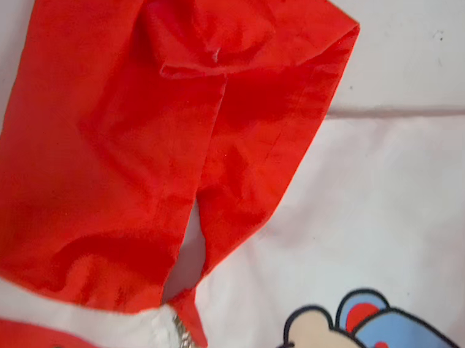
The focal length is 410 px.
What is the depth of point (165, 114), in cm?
25.4
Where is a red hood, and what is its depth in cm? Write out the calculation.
Position in the image: (189, 51)
Edge pixels: (23, 53), (301, 158)
Size in pixels = √((301 - 23)² + (158 - 53)²) = 297 px
True size ≈ 18.0 cm
Depth = focal length × true size / size in pixels = 410 × 18.0 / 297 = 24.8 cm
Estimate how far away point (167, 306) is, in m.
0.231
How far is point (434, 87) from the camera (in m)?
0.318
